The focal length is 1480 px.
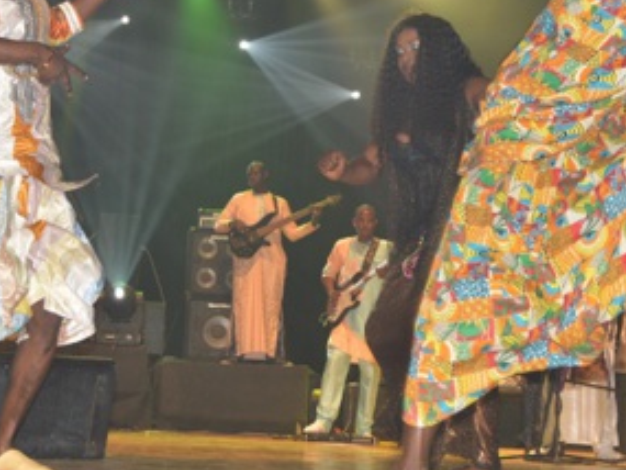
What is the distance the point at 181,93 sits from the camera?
15519 mm

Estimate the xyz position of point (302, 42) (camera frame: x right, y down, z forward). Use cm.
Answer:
(-11, -201, 1542)

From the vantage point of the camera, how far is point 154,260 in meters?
15.7

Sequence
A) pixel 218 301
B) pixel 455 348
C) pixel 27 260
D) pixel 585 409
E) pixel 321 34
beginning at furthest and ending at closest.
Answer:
1. pixel 321 34
2. pixel 218 301
3. pixel 585 409
4. pixel 27 260
5. pixel 455 348

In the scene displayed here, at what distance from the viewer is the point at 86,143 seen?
611 inches

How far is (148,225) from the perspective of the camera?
15.7 m

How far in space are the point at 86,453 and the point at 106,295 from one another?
5.84 metres

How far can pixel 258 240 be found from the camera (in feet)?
40.3

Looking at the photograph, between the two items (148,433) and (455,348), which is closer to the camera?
(455,348)

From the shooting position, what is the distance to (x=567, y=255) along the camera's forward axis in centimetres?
313

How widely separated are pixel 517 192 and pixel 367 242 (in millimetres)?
8378

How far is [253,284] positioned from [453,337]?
9.02m

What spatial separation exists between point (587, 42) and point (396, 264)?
2406 millimetres

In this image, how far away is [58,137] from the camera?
1547 cm

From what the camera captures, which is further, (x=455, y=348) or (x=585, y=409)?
(x=585, y=409)

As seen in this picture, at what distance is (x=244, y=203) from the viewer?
1263 cm

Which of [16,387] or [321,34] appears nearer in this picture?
[16,387]

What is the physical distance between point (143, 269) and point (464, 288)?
506 inches

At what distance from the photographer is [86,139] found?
15492 millimetres

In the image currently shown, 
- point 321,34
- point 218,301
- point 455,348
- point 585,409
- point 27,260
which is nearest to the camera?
point 455,348

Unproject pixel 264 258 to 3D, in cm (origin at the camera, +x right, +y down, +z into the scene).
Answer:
(-41, 19, 1240)

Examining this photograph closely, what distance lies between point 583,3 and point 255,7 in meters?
12.0

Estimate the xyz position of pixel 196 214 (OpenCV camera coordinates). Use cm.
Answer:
(-125, -22, 1588)
